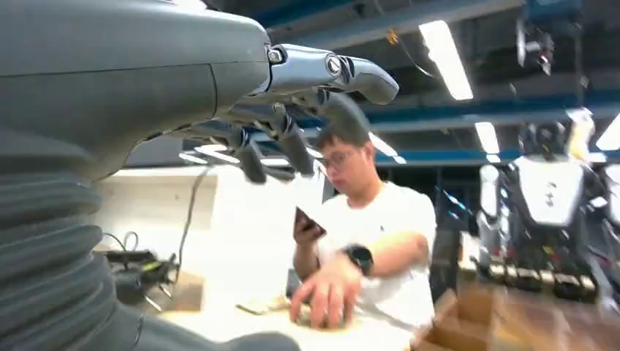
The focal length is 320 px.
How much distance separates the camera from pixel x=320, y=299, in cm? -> That's 48.6cm.
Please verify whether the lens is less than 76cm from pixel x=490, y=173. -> nope
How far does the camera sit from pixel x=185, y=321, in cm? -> Looks like 45.7cm.
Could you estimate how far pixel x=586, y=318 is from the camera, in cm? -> It's 13.1cm away.
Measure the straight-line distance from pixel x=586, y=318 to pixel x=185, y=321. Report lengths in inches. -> About 18.3in.
